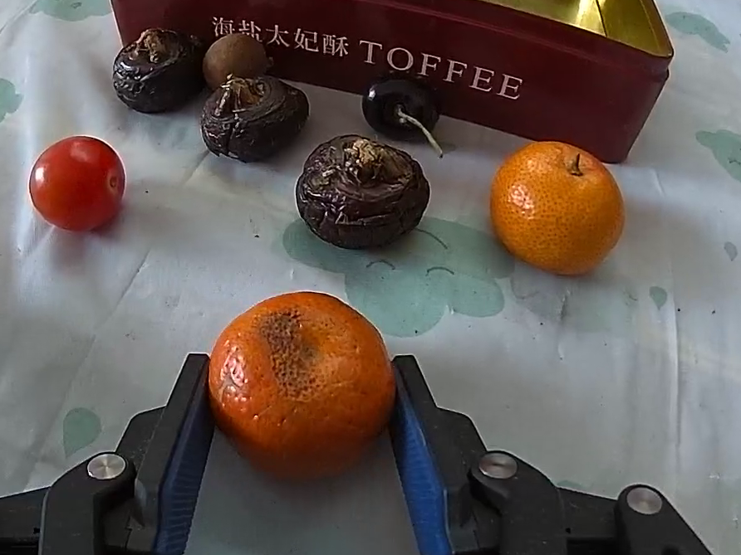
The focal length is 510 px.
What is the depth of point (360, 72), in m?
0.188
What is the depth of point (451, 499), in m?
0.070
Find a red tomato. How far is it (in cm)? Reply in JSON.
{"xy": [76, 182], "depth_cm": 14.3}
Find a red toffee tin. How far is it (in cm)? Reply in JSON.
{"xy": [468, 65], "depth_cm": 16.9}
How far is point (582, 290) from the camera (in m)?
0.142
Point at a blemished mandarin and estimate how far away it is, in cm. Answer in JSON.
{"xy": [300, 381], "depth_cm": 9.6}
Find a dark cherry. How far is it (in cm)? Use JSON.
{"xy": [399, 104], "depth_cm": 16.8}
